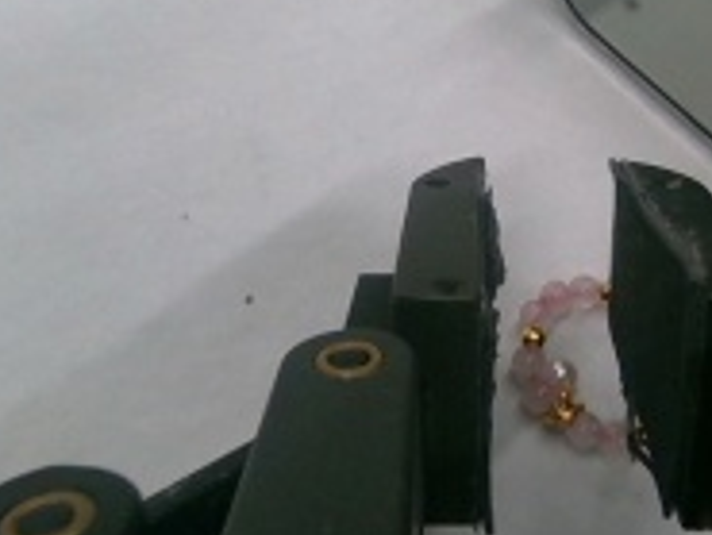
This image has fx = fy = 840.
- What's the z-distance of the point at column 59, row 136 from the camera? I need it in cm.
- 11.9 cm
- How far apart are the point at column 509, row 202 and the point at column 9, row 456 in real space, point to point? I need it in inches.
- 2.9 in
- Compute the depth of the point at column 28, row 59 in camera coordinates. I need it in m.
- 0.123 m
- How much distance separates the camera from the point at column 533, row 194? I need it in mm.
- 125 mm
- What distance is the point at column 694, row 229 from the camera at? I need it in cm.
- 7.8 cm
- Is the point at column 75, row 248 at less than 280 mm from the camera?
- Yes
